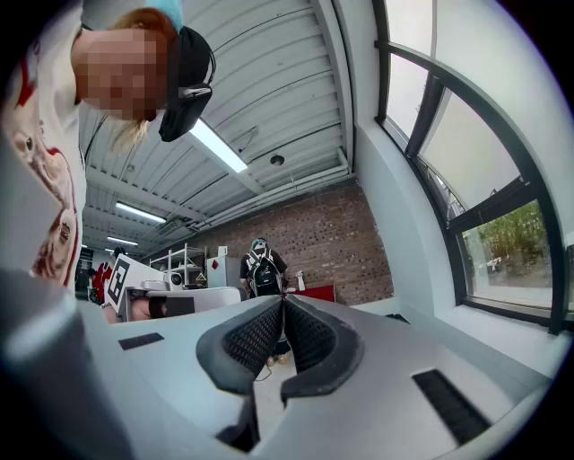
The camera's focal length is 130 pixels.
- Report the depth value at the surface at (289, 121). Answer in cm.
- 158 centimetres
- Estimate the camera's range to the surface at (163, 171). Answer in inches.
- 68 inches
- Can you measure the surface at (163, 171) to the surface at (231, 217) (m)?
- 1.70 metres
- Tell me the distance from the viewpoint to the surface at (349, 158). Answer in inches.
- 82 inches
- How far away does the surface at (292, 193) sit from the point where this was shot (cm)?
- 262 centimetres
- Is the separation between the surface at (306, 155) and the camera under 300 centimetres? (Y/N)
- Y
